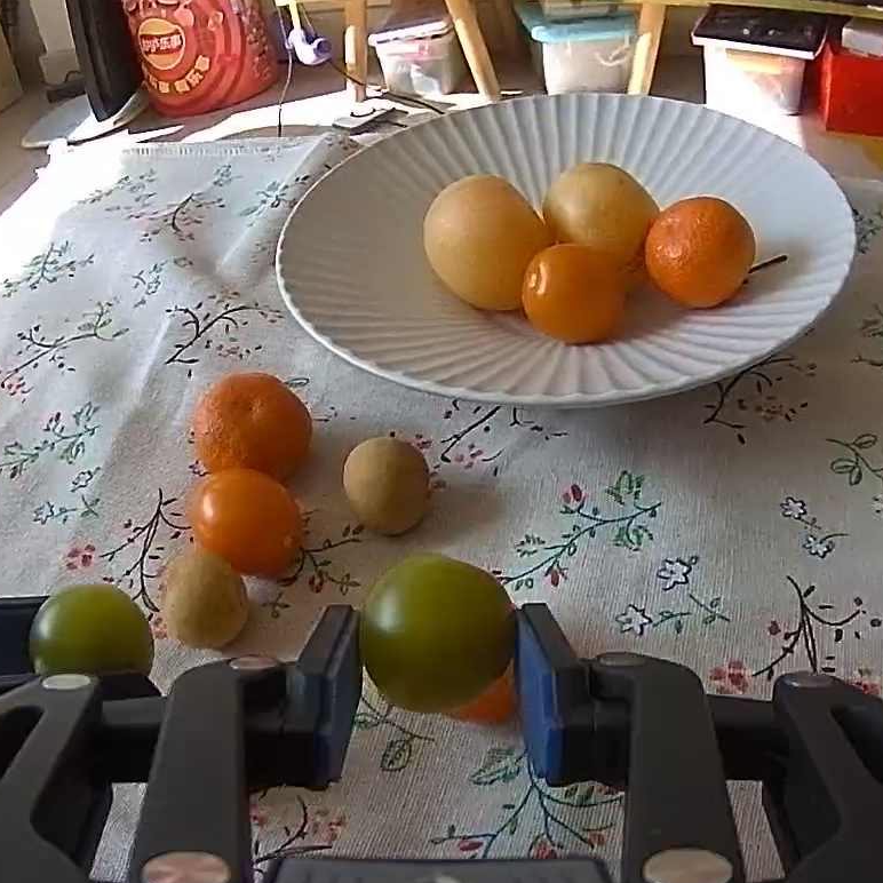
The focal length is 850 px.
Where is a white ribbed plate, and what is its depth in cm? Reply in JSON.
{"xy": [356, 278], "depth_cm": 30.1}
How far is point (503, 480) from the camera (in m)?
0.254
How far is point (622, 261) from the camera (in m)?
0.283
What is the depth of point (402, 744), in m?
0.199
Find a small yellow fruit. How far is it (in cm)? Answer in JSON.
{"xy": [387, 474], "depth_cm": 24.1}
